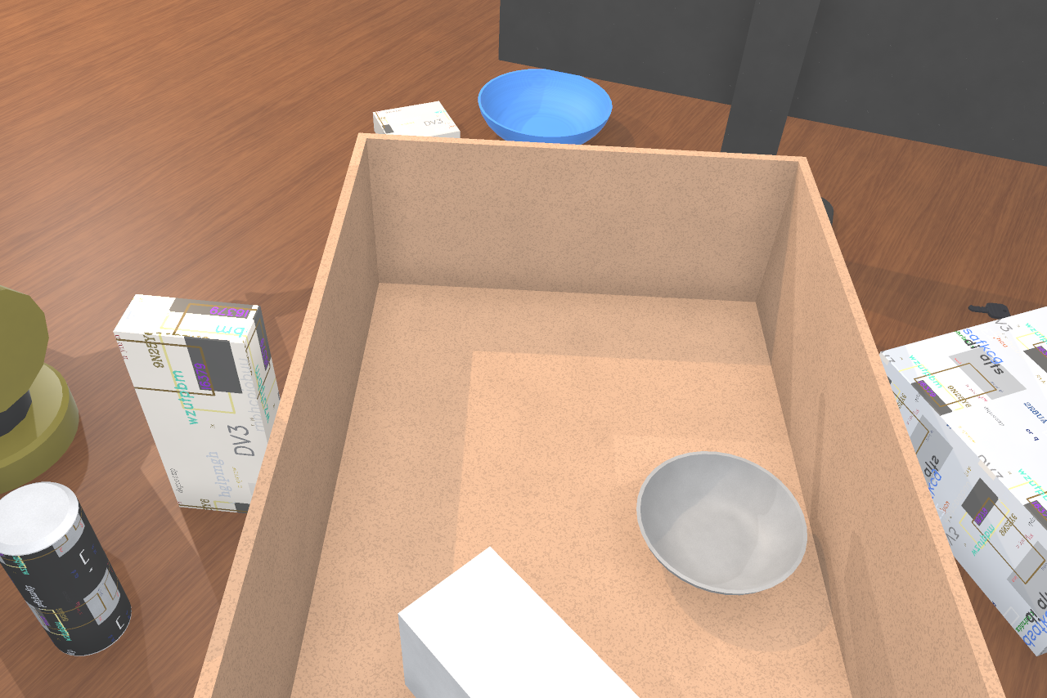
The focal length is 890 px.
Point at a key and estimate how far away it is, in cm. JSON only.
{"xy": [992, 310], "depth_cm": 92.1}
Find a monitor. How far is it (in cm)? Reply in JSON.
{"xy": [813, 64], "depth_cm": 85.6}
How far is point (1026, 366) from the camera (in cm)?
72.9
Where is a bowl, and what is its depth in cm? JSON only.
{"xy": [544, 106], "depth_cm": 116.0}
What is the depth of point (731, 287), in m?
0.899
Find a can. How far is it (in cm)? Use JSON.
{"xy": [61, 568], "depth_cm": 54.6}
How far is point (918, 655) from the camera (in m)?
0.525
